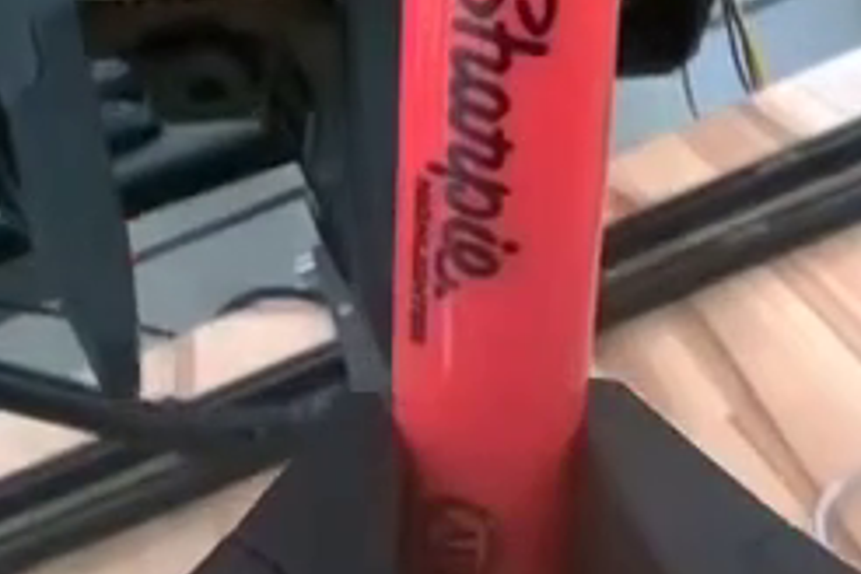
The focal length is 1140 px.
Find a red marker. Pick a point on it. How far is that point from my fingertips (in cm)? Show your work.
Where the fingertips would meet: pixel (462, 439), depth ~ 10.9 cm
Red marker: pixel (495, 134), depth ~ 8.7 cm
Forward = object depth - fingertip depth = 8.7 - 10.9 = -2.2 cm
Right of the fingertips ~ 0.0 cm
Down from the fingertips ~ -2.7 cm
Total distance = sqrt(forward**2 + right**2 + down**2) = sqrt((-2.2)**2 + 0.0**2 + (-2.7)**2) = 3.5 cm
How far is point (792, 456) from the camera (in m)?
0.532
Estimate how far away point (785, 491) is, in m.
0.519
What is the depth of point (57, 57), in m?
0.148
